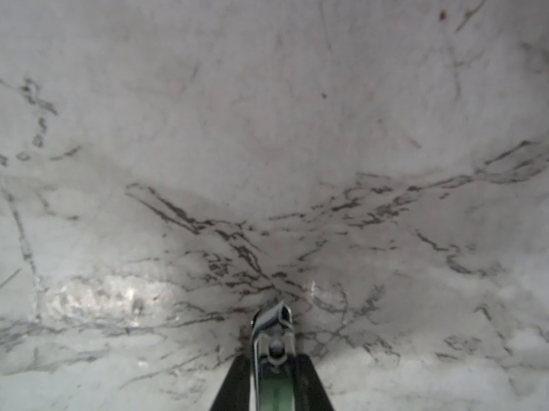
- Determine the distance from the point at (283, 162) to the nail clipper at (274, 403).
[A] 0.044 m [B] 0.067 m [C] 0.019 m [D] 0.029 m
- B
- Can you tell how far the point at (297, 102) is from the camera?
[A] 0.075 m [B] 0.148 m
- A
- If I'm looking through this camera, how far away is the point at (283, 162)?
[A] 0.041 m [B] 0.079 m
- B
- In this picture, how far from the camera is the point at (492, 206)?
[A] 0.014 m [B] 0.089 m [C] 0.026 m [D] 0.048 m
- B
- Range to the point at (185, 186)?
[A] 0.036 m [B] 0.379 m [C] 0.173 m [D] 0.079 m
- D
